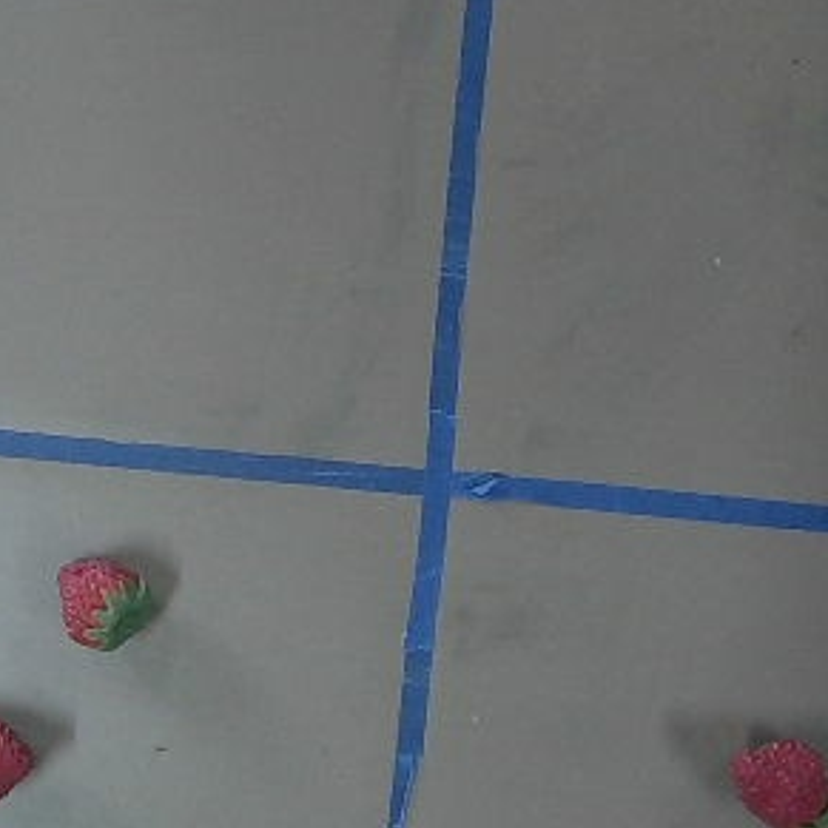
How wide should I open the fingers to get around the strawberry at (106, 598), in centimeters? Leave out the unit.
3.1
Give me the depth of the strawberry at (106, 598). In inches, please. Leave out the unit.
18.4
